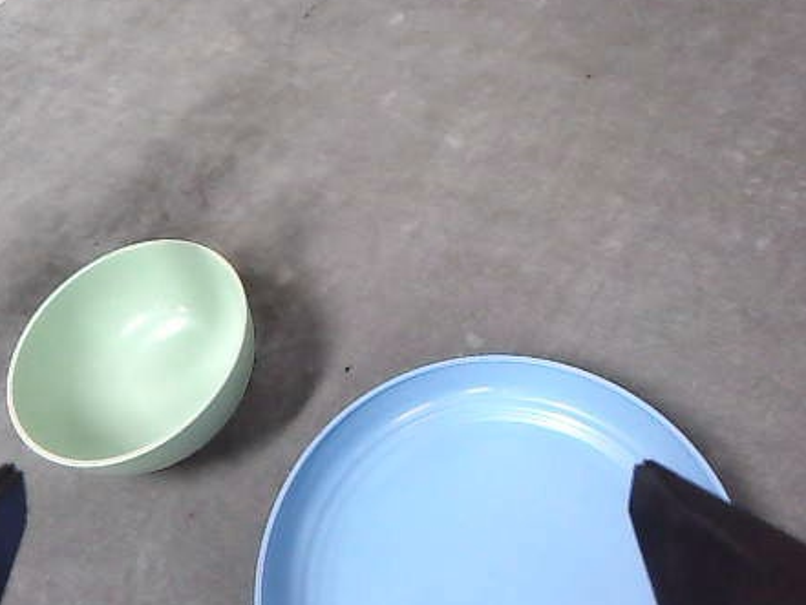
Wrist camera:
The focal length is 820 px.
[request] Current distance from fingertips to the plate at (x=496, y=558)?
[reply] About 26.2 cm.
[request] Operator question: is the bowl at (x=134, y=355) to the gripper's left in this view?
[reply] Yep.
[request] How far forward, along the gripper's axis, is the bowl from the tips of the jaws?
[reply] About 33.3 cm.
